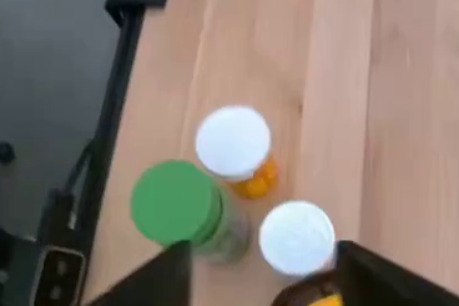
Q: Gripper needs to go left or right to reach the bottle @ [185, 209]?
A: left
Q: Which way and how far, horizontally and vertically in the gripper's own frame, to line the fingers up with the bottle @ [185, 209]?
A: left: 3.2 cm and down: 2.2 cm
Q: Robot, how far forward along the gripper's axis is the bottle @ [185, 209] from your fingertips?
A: 8.0 cm
